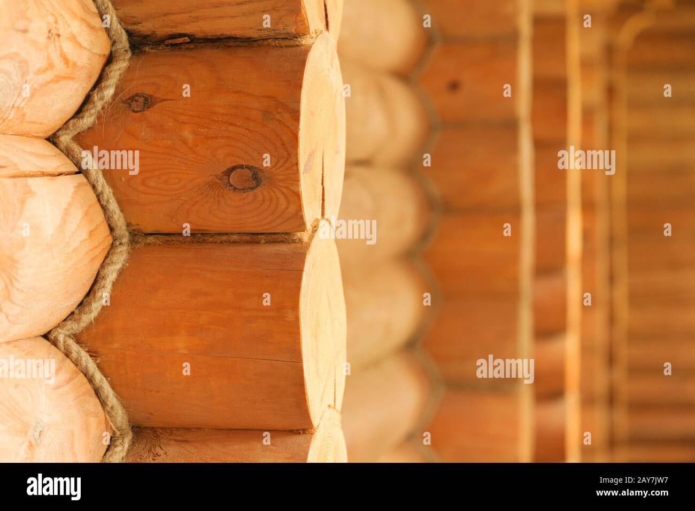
width across the horizontal log at column 224, row 336 (inches): 8
approx. length of the round log end at column 323, row 327 (inches): 9
the horizontal log at column 224, row 336 vs the wood knot at column 242, row 178 (larger): horizontal log
